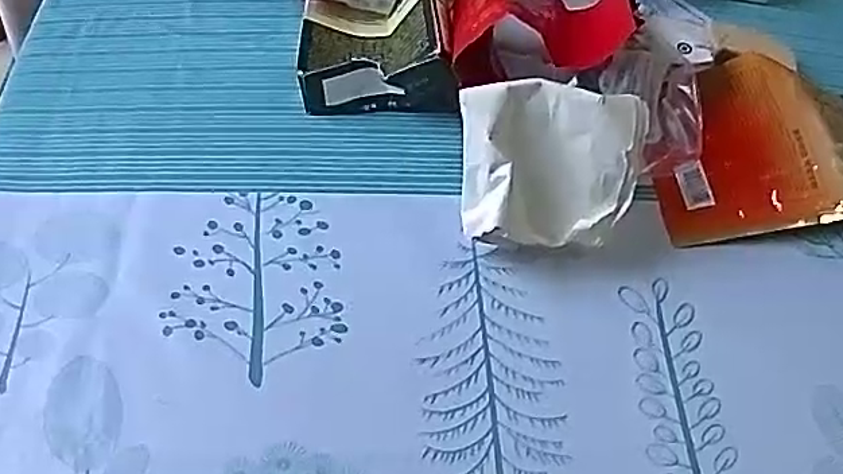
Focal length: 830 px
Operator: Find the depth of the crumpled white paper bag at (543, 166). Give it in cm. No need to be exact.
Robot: 36 cm
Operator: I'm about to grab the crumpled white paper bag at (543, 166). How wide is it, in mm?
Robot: 78 mm
